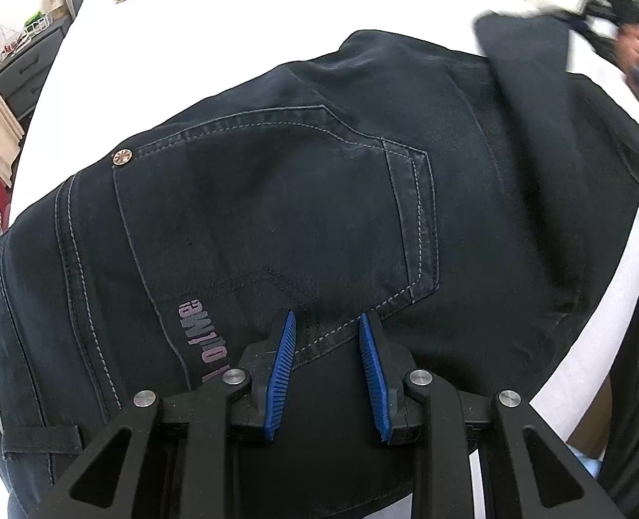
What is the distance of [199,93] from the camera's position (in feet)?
0.751

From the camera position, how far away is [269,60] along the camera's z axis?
10.09 inches

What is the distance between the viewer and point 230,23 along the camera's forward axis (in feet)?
1.021

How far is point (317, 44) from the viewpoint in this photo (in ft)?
0.908

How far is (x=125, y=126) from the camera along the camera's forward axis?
211 millimetres

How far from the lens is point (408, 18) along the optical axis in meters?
0.344

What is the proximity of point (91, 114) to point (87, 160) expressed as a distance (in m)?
0.087

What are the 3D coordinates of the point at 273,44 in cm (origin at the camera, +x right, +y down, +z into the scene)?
(-5.5, -24.4, 27.5)

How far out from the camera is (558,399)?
4.45 inches

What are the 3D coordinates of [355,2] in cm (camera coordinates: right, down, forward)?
(5.9, -43.8, 36.8)

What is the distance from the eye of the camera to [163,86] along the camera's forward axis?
0.238m

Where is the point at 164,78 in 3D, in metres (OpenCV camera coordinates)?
(-0.168, -0.191, 0.245)

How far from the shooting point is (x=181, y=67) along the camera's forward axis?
25.5 centimetres

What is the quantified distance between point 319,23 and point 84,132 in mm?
321
